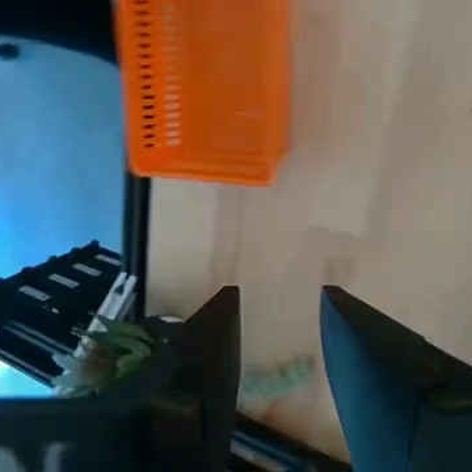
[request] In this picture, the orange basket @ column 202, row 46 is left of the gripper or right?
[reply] I'm going with left.
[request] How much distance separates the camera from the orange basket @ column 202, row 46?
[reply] Estimated at 32.2 cm.
